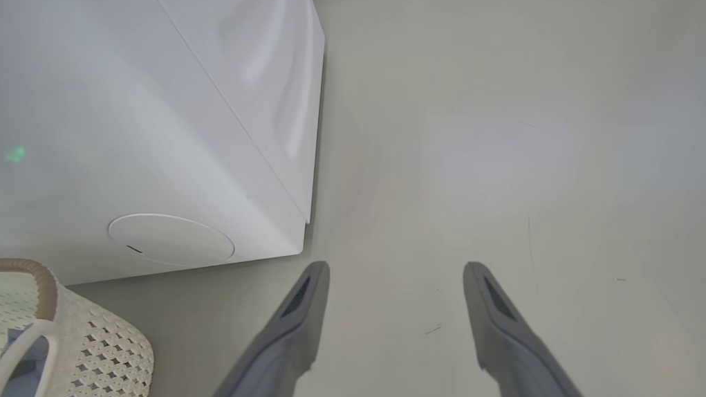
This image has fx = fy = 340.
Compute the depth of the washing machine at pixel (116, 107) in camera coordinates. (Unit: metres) I'd estimate 0.202m.
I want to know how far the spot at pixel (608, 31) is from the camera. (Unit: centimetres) I'd estimate 44.4cm.
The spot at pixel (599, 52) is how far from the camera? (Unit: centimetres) The camera is 42.6cm from the spot at pixel (599, 52).
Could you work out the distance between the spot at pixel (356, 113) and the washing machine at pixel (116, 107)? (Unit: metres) Roughly 0.327m in a straight line.
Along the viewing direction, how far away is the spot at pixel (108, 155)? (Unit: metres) Somewhere near 0.234m.
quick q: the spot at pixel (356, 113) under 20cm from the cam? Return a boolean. false
